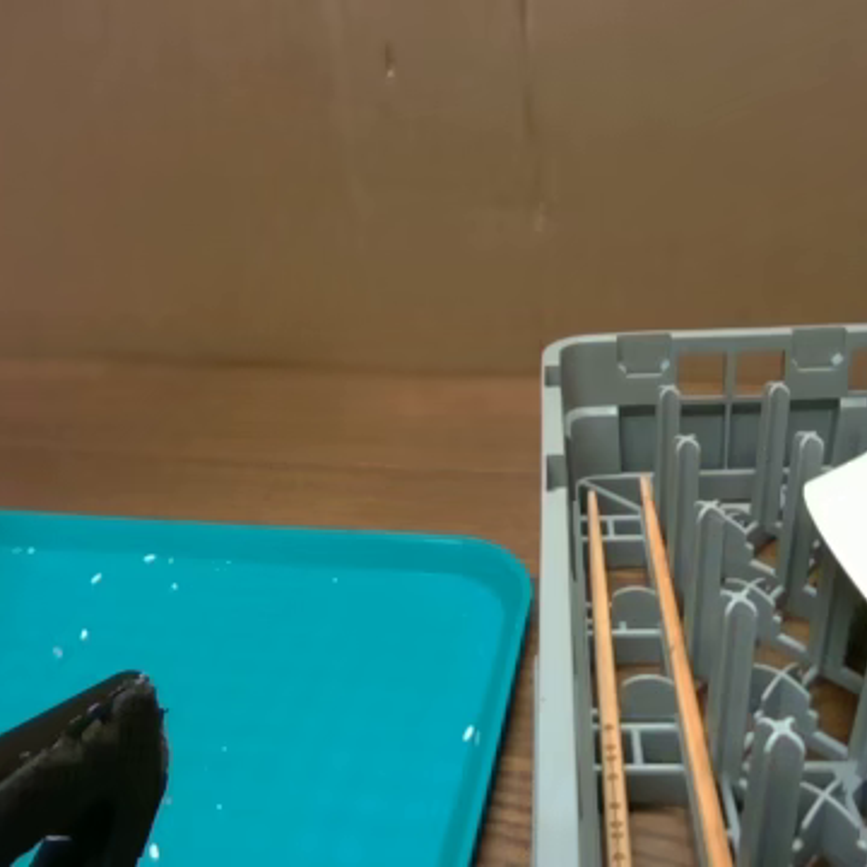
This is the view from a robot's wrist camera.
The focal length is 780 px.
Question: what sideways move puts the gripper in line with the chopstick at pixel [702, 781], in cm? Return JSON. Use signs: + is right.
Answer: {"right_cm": 5.3}

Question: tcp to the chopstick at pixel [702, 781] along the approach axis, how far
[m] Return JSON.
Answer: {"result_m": 0.109}

